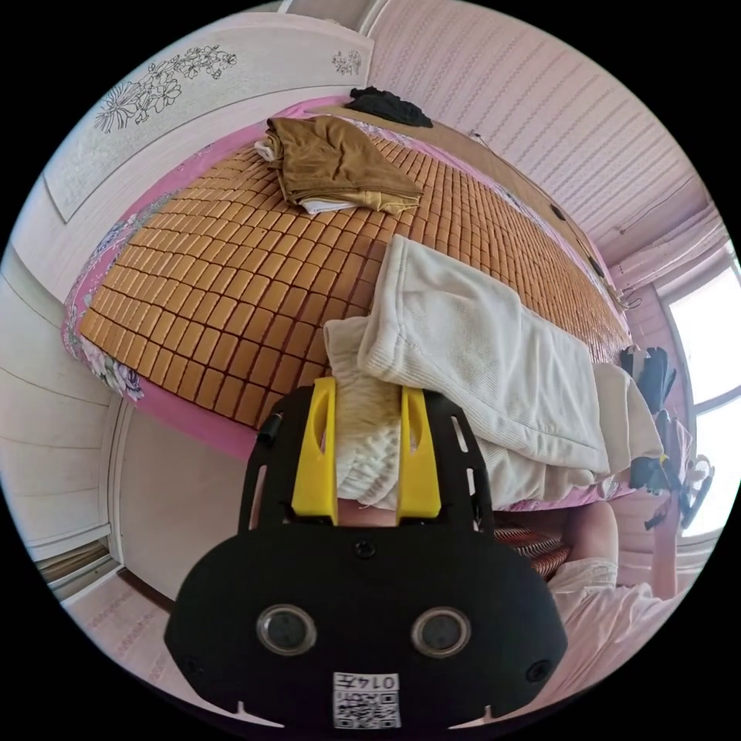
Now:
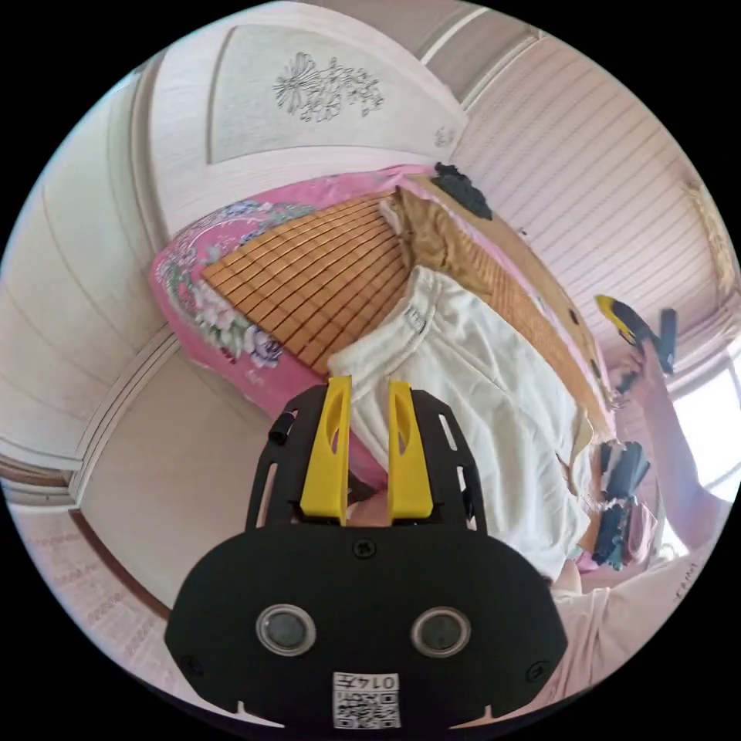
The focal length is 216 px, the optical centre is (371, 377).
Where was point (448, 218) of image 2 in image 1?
[348, 126]
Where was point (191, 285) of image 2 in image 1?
[80, 344]
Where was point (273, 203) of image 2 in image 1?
[138, 212]
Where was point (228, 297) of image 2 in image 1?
[96, 341]
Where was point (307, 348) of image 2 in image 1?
[157, 362]
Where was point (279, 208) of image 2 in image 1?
[142, 214]
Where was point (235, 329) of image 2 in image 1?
[109, 369]
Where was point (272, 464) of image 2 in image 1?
on the gripper
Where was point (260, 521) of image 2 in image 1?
on the gripper
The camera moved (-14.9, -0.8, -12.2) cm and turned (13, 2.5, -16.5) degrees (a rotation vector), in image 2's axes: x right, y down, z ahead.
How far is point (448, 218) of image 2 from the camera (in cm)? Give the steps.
In image 1: (348, 126)
Lens distortion: too large to triangulate
Depth ~ 52.8 cm
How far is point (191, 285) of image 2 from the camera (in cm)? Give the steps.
In image 1: (80, 344)
Lens distortion: too large to triangulate
Depth ~ 25.6 cm
